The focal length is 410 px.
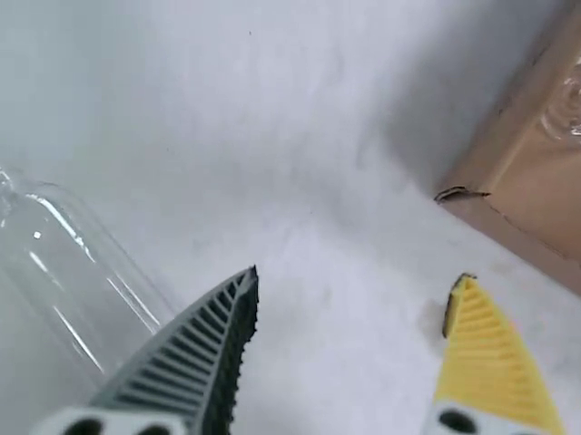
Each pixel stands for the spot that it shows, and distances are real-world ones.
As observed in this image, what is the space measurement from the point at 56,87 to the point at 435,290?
0.588ft

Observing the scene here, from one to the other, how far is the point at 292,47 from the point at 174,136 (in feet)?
0.199

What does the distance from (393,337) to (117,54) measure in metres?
0.165

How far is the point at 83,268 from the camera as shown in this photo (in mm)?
178

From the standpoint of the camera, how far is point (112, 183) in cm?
17.5

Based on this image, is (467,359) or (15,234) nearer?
(467,359)

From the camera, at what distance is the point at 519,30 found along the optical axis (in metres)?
0.162

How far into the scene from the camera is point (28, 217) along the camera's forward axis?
177mm

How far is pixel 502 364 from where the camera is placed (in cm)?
8.8

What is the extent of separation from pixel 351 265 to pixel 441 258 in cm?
3.7

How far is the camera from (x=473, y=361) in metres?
0.090

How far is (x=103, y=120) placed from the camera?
0.568ft

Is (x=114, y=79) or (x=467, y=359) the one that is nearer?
(x=467, y=359)

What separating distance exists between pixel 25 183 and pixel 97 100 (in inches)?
1.87

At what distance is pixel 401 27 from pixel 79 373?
0.200 metres

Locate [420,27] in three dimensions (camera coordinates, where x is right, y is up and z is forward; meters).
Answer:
(0.055, 0.075, 0.165)

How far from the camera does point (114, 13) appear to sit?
16.9 centimetres

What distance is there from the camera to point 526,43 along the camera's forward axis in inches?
6.35

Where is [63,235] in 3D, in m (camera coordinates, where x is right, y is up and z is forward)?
(-0.094, -0.009, 0.177)

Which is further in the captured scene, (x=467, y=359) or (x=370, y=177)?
(x=370, y=177)

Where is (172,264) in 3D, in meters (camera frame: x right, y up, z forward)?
(-0.047, -0.021, 0.176)
